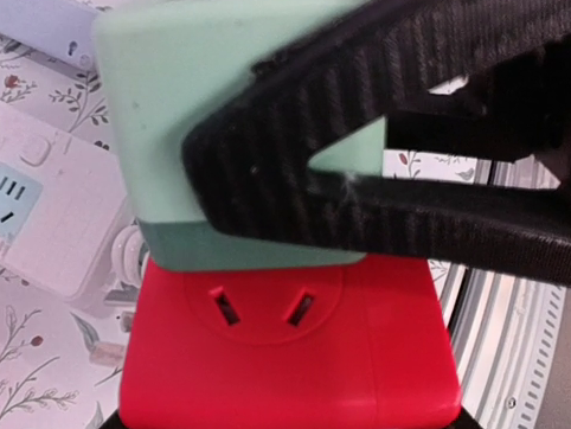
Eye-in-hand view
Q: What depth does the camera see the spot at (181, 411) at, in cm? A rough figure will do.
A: about 6 centimetres
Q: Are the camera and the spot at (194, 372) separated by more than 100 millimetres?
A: no
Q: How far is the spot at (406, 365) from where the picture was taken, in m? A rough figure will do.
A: about 0.06 metres
